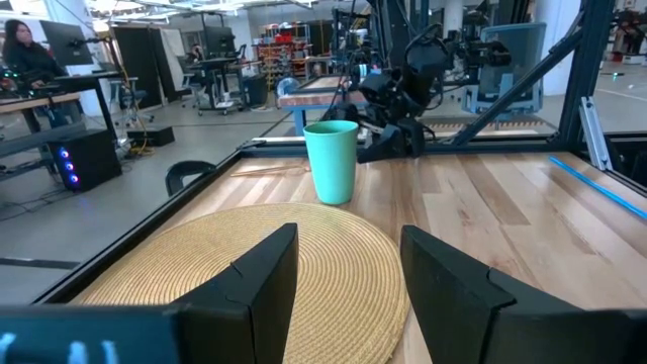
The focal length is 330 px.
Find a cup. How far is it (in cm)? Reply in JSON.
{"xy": [331, 135], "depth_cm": 47.3}
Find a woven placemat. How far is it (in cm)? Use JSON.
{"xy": [351, 303], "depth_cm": 32.4}
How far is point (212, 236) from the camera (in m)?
0.46
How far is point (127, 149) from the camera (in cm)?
371.6
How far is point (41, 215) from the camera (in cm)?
254.7
